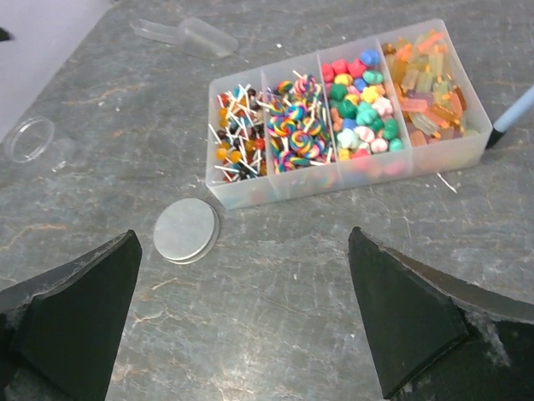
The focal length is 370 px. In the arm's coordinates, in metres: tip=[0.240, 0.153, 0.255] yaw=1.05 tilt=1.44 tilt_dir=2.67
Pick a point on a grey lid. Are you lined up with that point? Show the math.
Grey lid: at (186, 223)
Spot straight below the gripper: (328, 343)
Offset right in the image ≈ -0.154 m
Offset up in the image ≈ 0.144 m
Image right, in the arm's axes = (cos(yaw), sin(yaw)) = (cos(1.05), sin(1.05)) = (0.498, 0.867)
Image up, in the arm's axes = (-sin(yaw), cos(yaw)) = (-0.867, 0.498)
Move = offset right × image right + offset up × image up = -0.154 × (0.498, 0.867) + 0.144 × (-0.867, 0.498) = (-0.202, -0.062) m
New position = tip + move = (0.240, 0.153) + (-0.202, -0.062) = (0.038, 0.091) m
Distance to move = √((-0.202)² + (-0.062)²) = 0.211 m
Lined up (within 0.02 m)? 0.211 ≥ 0.02, so no
